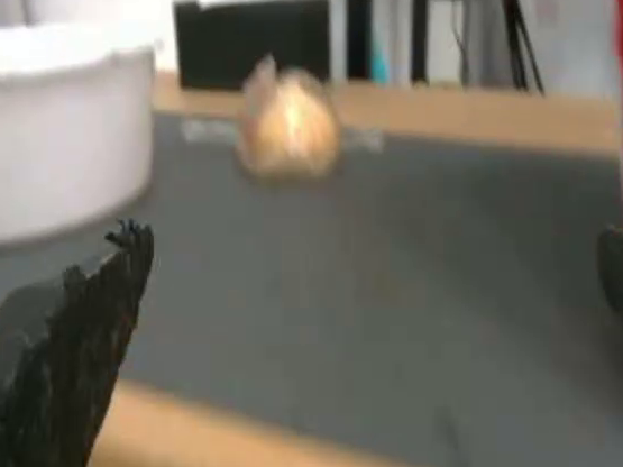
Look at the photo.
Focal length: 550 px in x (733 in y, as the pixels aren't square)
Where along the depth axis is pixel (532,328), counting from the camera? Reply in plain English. In camera coordinates, pixel (532,328) has a depth of 293 millimetres.
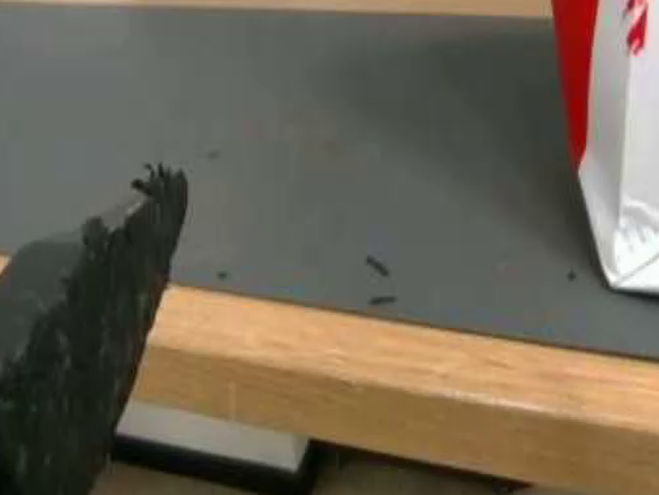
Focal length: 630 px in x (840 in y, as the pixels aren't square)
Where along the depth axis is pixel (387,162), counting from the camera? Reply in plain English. In camera coordinates, pixel (387,162) has a depth of 354 millimetres.
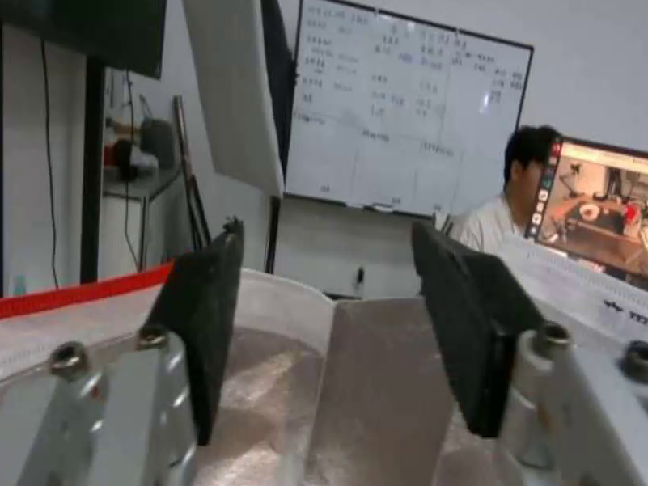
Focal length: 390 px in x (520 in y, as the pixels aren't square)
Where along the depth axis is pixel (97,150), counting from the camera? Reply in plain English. In camera coordinates, pixel (97,150) has a depth of 1197 millimetres.
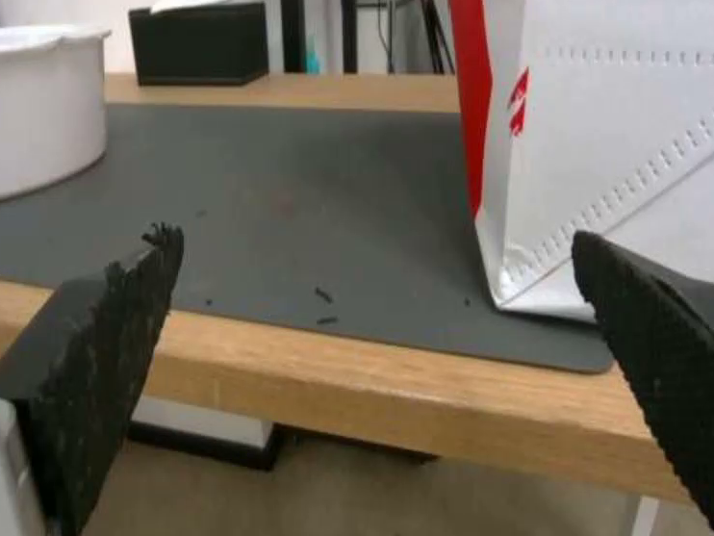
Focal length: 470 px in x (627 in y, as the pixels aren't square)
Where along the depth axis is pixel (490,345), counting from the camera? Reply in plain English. In camera coordinates, pixel (490,345) has a depth of 233 millimetres.
